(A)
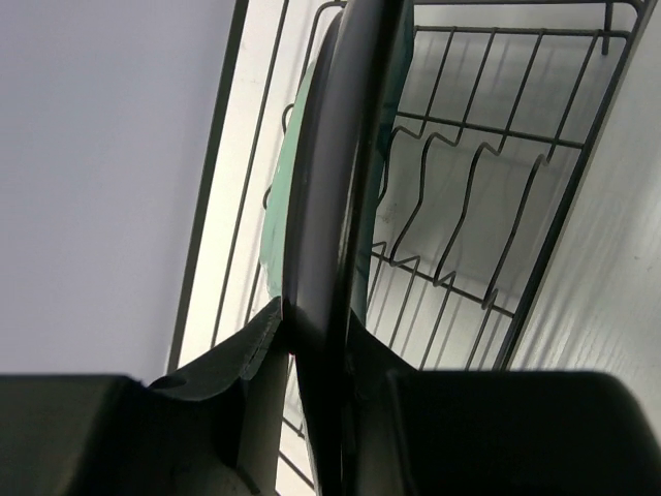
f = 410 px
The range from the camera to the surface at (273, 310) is 12.0 centimetres.
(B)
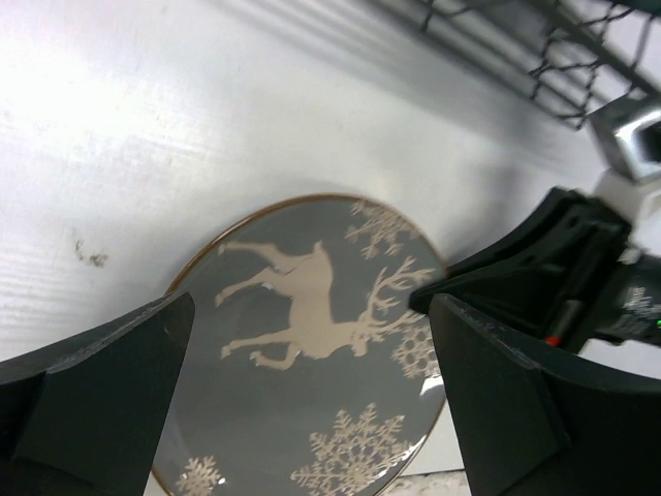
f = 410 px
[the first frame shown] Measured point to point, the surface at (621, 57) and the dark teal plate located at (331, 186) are 23.8 centimetres apart.
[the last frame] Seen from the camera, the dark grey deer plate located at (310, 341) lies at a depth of 26.3 centimetres.
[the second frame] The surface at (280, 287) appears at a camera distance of 24.6 centimetres.
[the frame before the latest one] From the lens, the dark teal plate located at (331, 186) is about 9.2 centimetres away.
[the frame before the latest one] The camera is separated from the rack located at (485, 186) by 28.2 centimetres.
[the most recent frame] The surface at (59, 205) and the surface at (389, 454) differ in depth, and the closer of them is the surface at (59, 205).
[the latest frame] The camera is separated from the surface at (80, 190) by 20.0 centimetres.
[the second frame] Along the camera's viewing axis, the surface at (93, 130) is 20.0 centimetres out.
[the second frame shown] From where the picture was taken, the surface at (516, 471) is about 8.3 centimetres away.
